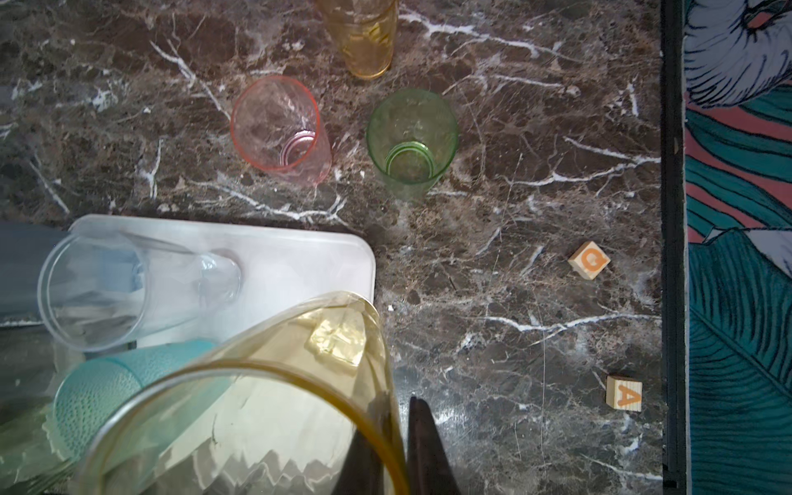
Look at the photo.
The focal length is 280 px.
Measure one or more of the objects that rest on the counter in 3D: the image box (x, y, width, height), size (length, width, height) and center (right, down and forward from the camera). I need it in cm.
- wooden letter block: [606, 376, 36, 35]; [3.3, 3.2, 1.5]; [25.4, 15.2, 31.2] cm

